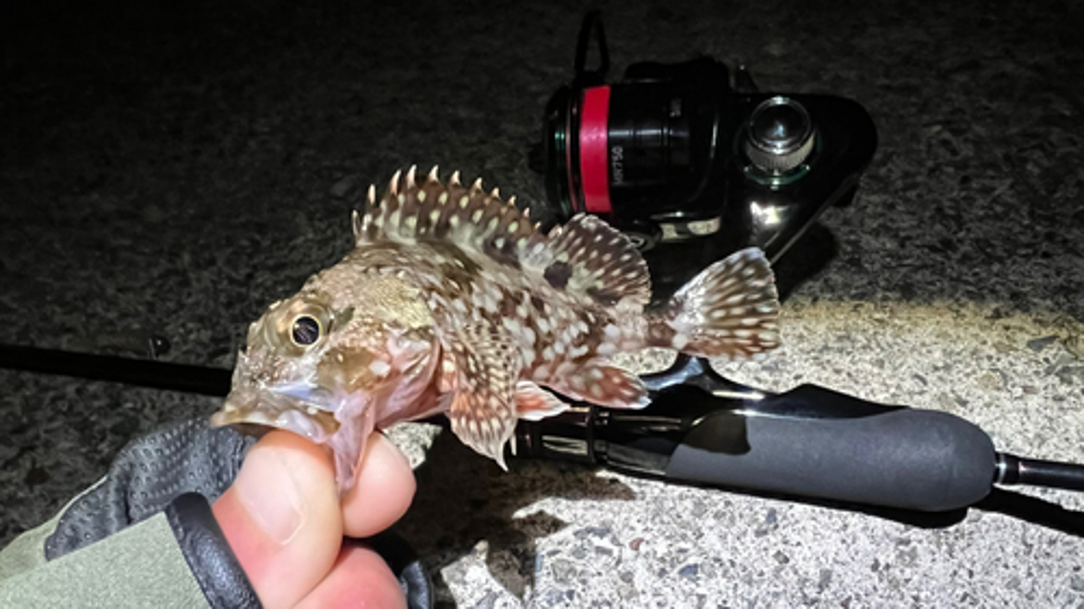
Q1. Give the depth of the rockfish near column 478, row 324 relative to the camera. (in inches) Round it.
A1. 15 in or so.

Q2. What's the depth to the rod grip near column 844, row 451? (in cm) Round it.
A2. Somewhere near 42 cm.

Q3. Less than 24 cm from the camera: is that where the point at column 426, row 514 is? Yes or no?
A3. no

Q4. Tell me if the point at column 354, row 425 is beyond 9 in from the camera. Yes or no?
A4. yes

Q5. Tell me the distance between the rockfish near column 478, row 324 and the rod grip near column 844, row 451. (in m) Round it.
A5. 0.14 m

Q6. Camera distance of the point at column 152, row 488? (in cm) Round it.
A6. Roughly 40 cm from the viewpoint.

